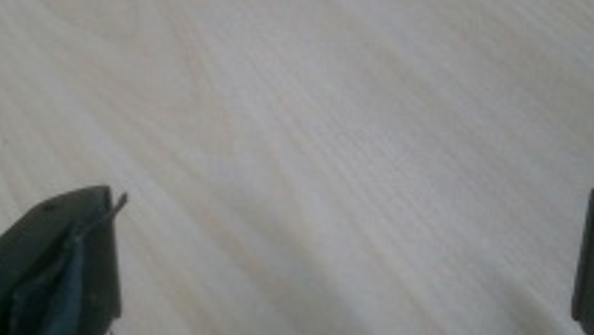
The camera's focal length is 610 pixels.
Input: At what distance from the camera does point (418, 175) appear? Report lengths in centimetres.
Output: Around 13.4 centimetres.
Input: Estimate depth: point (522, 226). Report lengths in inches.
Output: About 5.0 inches from the camera.
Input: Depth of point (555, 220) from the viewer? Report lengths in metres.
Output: I'd estimate 0.125 metres.
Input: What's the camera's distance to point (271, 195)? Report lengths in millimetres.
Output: 136 millimetres or so.
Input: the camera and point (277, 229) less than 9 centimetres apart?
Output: No.
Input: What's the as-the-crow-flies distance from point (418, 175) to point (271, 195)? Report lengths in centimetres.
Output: About 3.2 centimetres, straight-line.
